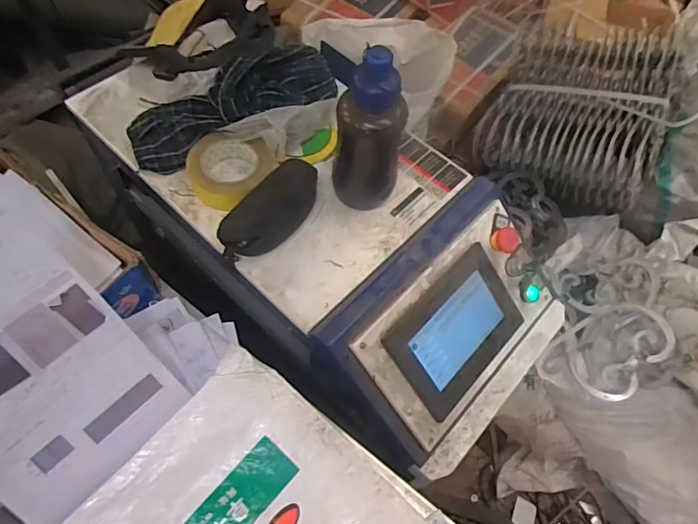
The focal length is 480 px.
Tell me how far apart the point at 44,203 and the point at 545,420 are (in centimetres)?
100.9

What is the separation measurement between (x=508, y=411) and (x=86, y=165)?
3.784 feet

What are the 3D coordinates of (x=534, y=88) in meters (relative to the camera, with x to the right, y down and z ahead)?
(0.423, -0.397, 1.107)

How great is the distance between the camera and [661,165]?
102.3 centimetres

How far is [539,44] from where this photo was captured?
3.562ft

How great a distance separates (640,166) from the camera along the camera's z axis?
39.20 inches

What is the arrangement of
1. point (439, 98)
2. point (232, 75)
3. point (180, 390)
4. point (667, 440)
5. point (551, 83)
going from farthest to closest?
point (439, 98), point (551, 83), point (667, 440), point (232, 75), point (180, 390)

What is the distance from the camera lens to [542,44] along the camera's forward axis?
1086 mm

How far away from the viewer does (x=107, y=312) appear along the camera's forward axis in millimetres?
582

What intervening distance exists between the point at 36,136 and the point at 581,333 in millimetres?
1348

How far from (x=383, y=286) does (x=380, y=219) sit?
0.114 meters

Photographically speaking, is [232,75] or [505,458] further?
[505,458]

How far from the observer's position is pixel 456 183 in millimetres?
734

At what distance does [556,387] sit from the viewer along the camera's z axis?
1.033 m

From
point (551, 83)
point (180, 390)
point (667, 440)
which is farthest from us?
point (551, 83)

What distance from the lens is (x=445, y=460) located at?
2.146ft

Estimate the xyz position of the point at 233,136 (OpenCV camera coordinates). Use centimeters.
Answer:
(-16.7, -18.0, 70.0)

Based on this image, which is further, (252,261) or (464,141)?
(464,141)

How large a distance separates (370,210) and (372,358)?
0.218 meters

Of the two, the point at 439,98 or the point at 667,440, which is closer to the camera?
the point at 667,440

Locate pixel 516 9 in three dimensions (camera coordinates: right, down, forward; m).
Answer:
(0.561, -0.844, 1.622)

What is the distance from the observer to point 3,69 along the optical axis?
1.503 m

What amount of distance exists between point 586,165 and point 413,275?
0.562 meters
